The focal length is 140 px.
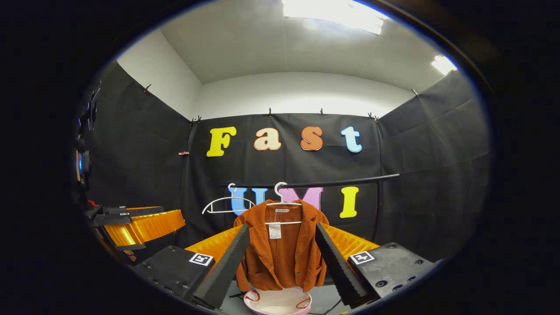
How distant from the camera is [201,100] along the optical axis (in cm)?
179.8

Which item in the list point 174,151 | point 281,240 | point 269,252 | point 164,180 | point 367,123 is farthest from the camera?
point 367,123

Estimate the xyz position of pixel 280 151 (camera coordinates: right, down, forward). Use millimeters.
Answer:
(-1, -91, 1155)

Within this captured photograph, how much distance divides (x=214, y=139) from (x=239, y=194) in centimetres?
60.7

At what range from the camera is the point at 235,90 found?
1.839 meters

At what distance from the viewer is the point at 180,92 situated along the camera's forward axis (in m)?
1.371

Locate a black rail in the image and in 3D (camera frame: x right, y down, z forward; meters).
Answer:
[345,182], at (0.198, 0.072, 0.390)

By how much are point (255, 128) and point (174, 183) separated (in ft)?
3.005

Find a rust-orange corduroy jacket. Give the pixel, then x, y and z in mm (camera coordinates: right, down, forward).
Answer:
(283, 251), at (13, 452, 496)

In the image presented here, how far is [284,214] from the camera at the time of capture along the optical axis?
0.545 metres

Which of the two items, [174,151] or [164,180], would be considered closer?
[164,180]

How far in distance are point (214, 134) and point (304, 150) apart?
0.837 metres

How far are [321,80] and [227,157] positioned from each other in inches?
78.42

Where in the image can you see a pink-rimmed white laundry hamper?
[278, 302]

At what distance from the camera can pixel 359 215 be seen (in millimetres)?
952

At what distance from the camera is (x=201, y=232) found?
0.946 metres

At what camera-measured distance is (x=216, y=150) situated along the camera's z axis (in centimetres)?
113.1

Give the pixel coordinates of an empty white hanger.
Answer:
[227,204]

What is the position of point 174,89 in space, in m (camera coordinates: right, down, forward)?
(-1.461, -1.126, 1.229)

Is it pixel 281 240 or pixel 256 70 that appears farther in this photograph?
pixel 256 70

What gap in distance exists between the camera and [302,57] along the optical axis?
1.624 meters
